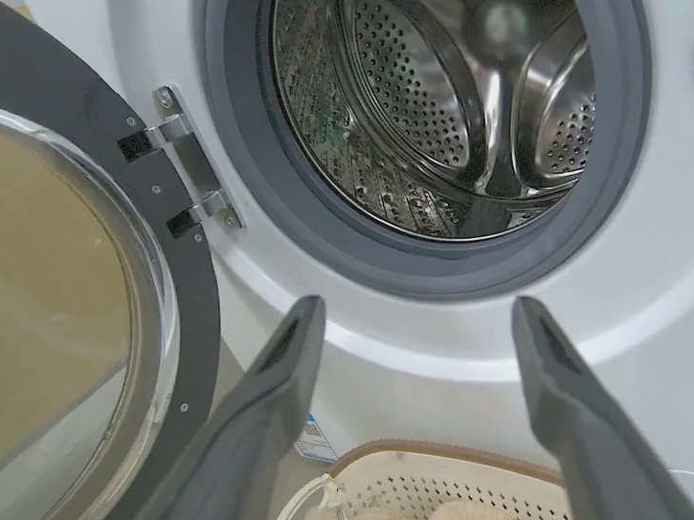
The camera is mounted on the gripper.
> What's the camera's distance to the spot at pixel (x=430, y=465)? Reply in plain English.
About 48.4 cm from the camera.
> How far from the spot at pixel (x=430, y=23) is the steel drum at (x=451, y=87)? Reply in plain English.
The distance is about 9.0 cm.
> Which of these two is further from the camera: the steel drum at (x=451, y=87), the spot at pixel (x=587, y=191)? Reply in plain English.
Looks like the steel drum at (x=451, y=87).
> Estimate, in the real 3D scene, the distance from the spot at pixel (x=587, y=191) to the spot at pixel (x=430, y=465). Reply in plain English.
I'd say 33.5 cm.
